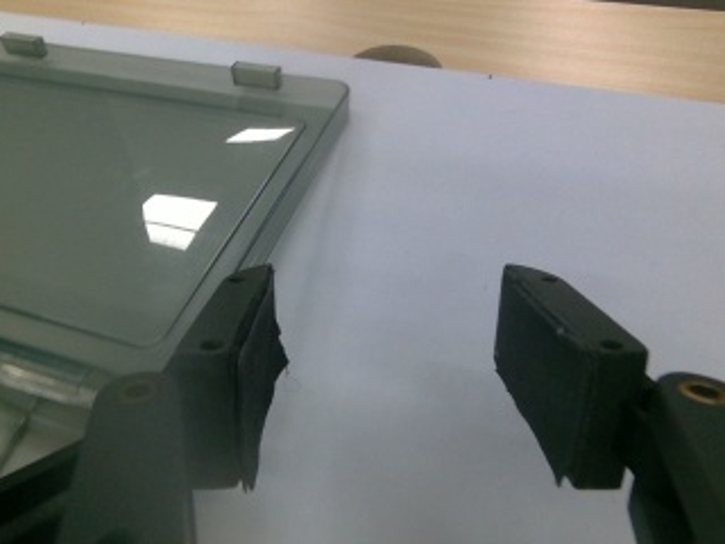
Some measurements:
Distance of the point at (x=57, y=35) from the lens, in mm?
It's 236 mm away.
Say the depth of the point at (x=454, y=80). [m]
Estimated at 0.202 m.
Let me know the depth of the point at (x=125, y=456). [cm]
That's 5.6 cm.
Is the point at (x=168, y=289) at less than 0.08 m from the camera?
Nope
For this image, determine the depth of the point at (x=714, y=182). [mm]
The camera is 166 mm from the point at (x=714, y=182).
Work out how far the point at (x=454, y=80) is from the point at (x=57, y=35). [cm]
Close to 19.5 cm.
